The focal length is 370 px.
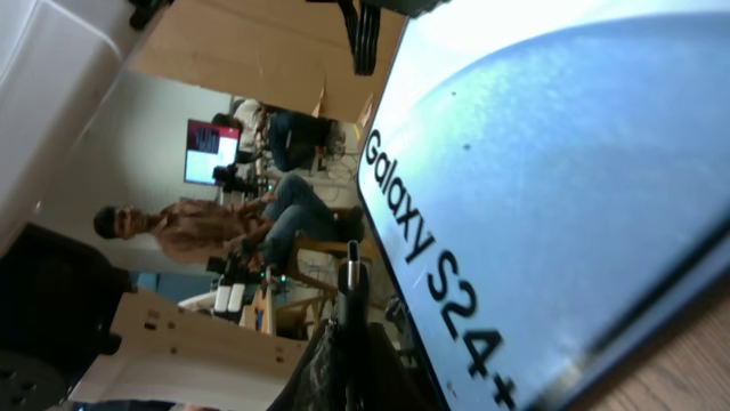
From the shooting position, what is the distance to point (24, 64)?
0.14m

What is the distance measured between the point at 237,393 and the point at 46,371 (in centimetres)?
13.1

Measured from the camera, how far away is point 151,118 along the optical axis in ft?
11.04

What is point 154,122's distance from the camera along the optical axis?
337.5 cm

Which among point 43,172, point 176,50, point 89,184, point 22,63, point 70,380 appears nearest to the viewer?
point 22,63

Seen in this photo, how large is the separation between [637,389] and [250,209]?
204.1 centimetres

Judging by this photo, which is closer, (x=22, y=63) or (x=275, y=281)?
(x=22, y=63)

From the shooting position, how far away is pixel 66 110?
0.14 meters

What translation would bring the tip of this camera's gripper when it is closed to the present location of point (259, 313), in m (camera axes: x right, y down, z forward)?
(-0.498, 0.500, 1.703)

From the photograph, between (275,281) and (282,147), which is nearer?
(275,281)

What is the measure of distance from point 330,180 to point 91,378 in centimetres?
314.5

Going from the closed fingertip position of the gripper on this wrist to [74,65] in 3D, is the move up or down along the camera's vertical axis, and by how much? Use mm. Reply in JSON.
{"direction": "up", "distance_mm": 85}

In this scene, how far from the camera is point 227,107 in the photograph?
137.27 inches

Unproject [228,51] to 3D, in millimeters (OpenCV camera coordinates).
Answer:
(-240, -273, 663)

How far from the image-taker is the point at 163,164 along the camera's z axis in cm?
342.5

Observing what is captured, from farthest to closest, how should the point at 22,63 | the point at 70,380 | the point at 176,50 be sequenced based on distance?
the point at 176,50
the point at 70,380
the point at 22,63

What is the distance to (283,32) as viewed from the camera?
667 millimetres

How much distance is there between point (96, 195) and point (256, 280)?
8.134 ft

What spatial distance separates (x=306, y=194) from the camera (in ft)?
6.61

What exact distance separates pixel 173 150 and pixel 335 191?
1601 millimetres

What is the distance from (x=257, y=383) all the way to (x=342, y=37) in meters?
0.60

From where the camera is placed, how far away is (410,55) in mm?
82

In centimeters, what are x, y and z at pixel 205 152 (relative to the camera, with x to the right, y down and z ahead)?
(-110.7, -36.3, 261.9)

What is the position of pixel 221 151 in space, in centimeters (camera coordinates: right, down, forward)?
(-100.6, -37.6, 265.5)

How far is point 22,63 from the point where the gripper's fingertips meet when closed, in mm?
156

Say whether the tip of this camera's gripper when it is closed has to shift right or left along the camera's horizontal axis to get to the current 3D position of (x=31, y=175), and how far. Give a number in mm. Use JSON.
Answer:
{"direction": "left", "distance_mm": 148}
